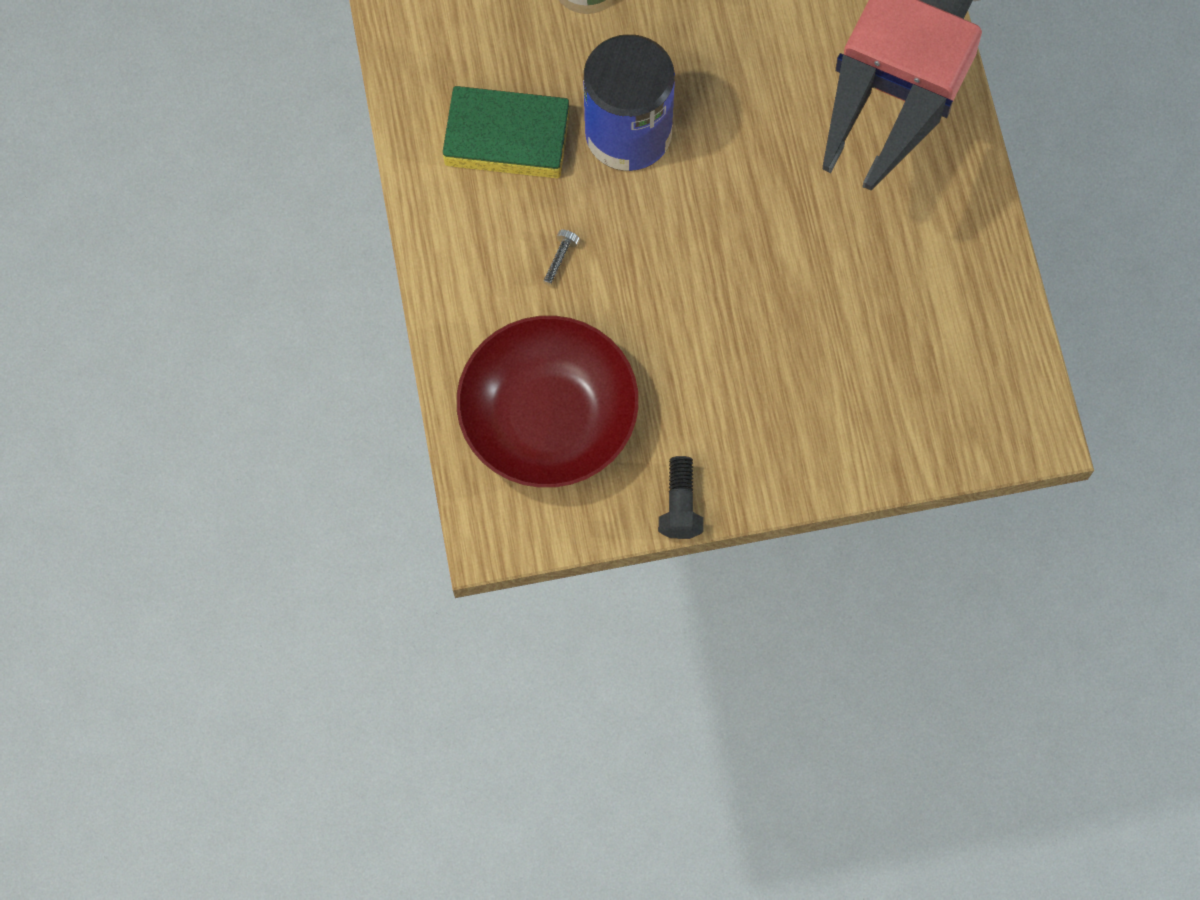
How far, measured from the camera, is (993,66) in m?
2.758

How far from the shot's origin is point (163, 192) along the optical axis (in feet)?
8.903

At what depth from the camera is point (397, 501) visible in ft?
8.486

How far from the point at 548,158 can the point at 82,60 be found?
1161 millimetres

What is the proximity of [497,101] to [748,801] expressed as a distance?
97.6 centimetres

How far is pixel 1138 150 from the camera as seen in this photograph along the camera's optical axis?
8.924 ft

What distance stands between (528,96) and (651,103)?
0.467 feet

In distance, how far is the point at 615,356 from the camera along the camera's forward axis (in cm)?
176.0

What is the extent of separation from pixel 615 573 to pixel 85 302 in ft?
2.418

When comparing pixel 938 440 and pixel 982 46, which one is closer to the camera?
pixel 938 440

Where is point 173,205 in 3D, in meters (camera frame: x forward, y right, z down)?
(2.708, -0.532, -0.305)

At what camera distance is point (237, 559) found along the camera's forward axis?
256.6 cm

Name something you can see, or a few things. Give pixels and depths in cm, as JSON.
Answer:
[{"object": "bolt", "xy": [680, 502], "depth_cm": 172.8}, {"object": "bowl", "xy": [547, 401], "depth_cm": 177.8}]

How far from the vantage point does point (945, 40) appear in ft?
5.605

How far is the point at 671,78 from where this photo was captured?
68.96 inches

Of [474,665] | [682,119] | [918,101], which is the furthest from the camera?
[474,665]

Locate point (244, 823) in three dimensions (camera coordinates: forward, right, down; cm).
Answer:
(247.0, -40.5, 42.5)

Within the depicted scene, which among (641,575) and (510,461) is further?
(641,575)
